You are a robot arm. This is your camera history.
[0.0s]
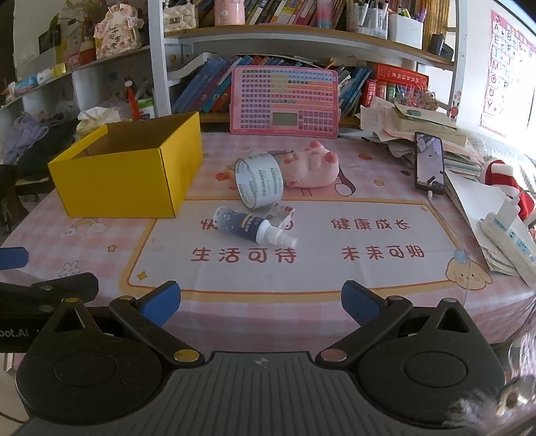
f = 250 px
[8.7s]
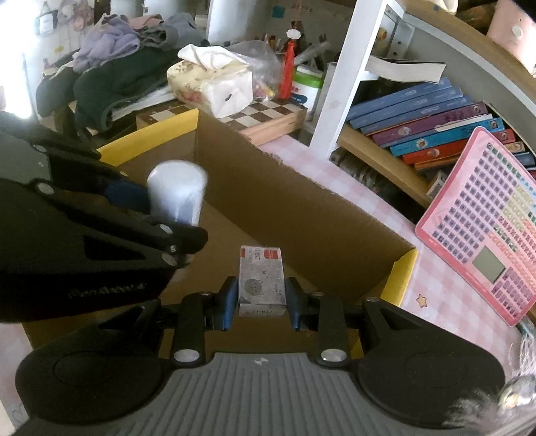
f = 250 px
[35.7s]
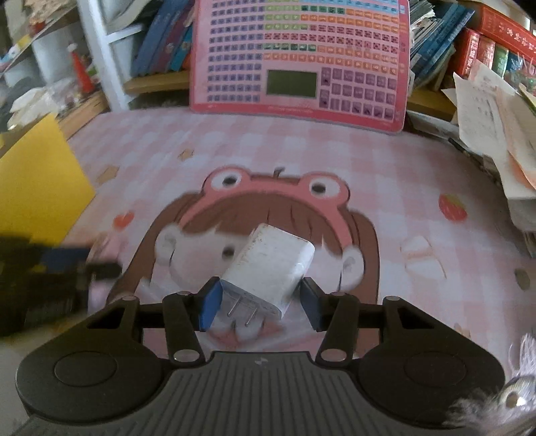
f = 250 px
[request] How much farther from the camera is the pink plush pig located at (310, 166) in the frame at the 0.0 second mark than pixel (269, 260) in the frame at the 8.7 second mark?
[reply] 25.4 centimeters.
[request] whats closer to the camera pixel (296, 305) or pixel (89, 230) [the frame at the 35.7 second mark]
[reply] Pixel (296, 305).
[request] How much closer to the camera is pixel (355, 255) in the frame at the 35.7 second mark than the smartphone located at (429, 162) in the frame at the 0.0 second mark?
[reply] 27.4 centimeters.
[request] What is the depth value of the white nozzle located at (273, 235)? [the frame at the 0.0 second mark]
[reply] 31.7 centimeters.
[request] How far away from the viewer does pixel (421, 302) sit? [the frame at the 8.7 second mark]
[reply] 26.9 centimeters.
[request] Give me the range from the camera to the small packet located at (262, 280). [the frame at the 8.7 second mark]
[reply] 14.5 centimeters.
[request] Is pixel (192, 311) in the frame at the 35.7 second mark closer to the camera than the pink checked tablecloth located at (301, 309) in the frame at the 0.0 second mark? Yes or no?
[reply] Yes.
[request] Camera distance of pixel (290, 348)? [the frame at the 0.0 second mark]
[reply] 23.4 centimeters.
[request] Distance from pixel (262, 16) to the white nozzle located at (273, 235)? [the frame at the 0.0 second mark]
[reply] 68.6 centimeters.
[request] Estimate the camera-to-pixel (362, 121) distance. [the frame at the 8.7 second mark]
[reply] 42.8 centimeters.
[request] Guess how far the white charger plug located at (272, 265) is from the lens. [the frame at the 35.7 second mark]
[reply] 13.4 centimeters.
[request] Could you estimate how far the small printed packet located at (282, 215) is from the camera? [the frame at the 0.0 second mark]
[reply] 36.4 centimeters.
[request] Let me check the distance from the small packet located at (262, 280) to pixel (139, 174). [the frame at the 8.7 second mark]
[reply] 15.7 centimeters.
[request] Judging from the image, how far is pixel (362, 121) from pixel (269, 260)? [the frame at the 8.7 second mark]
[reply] 39.7 centimeters.
